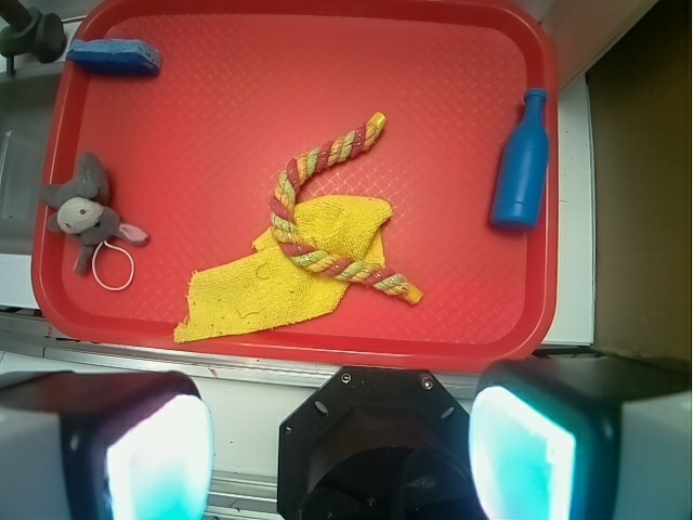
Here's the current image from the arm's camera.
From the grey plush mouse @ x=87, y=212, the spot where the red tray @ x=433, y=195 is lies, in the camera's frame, 0.259 m right, 0.016 m up and 0.027 m forward.
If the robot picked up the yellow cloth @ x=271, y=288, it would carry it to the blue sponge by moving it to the left in the frame.
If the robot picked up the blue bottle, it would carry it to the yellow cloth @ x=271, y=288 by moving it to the left in the frame.
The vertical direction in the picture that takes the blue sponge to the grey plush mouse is down.
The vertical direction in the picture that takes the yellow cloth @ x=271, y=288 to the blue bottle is up.
